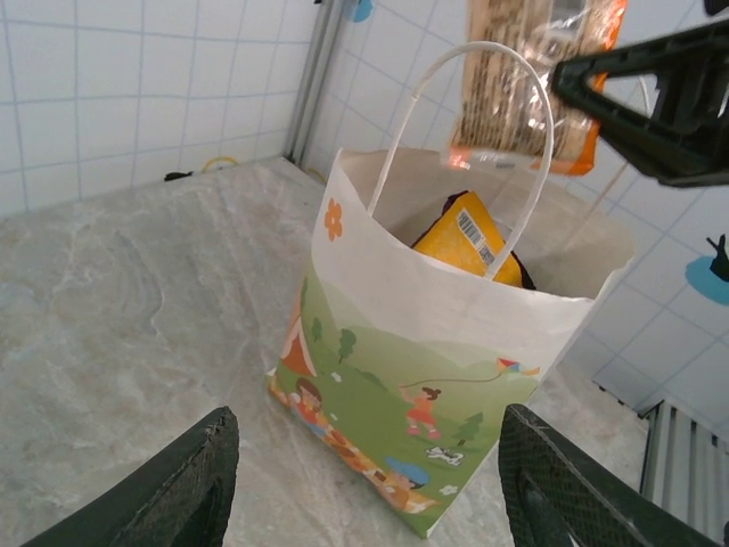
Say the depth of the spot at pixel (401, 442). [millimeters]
Somewhere near 311 millimeters.

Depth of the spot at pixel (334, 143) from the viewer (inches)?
Depth: 31.9 inches.

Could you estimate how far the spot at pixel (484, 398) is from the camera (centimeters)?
26.9 centimeters, roughly.

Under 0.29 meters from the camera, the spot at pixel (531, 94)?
Yes.

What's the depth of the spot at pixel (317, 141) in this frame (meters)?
0.830 meters.

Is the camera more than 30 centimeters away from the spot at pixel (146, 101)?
Yes.

